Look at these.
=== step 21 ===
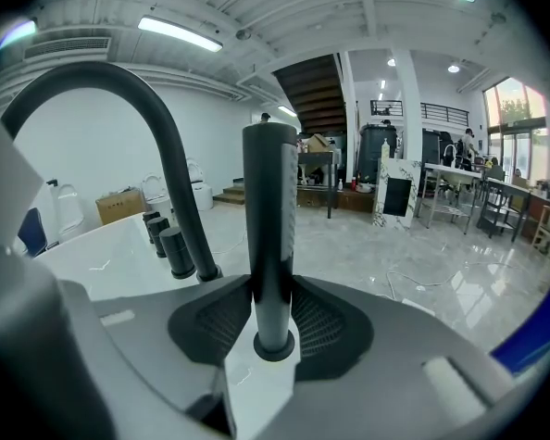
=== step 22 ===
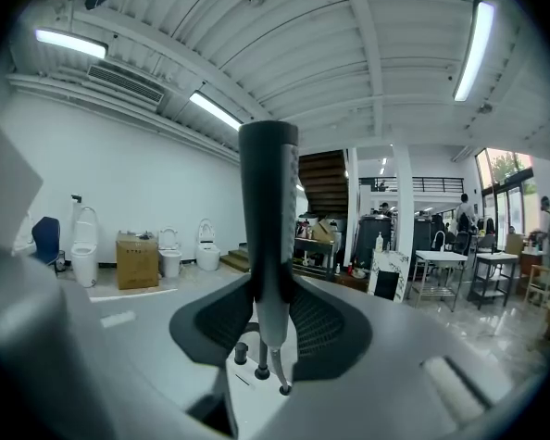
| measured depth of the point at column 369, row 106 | 1.49 metres |
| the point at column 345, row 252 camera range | 2.44 metres |
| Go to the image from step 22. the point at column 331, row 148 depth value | 2.55 metres |
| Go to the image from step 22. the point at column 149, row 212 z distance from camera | 2.04 metres |
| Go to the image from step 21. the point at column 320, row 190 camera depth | 1.94 metres |
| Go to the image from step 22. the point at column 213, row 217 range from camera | 3.23 metres |
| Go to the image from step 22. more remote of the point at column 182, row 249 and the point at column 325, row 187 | the point at column 325, row 187 |
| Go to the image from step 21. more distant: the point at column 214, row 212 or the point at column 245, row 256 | the point at column 214, row 212 |
